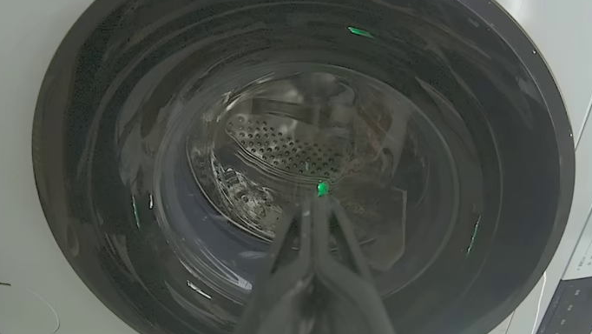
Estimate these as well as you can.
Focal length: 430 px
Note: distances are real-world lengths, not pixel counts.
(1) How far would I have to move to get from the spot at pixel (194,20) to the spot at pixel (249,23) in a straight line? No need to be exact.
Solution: Measured in 3D, the distance from the spot at pixel (194,20) to the spot at pixel (249,23) is 4 cm.
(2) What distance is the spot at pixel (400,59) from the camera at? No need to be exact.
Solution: Along the camera's viewing axis, the spot at pixel (400,59) is 33 cm out.
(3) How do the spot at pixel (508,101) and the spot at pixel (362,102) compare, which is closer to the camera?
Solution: Comparing the spot at pixel (508,101) with the spot at pixel (362,102), the nearer to the camera is the spot at pixel (508,101).
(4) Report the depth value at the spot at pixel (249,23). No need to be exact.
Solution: In this image, the depth of the spot at pixel (249,23) is roughly 32 cm.
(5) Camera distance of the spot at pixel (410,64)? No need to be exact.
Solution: The scene depth at the spot at pixel (410,64) is 33 cm.
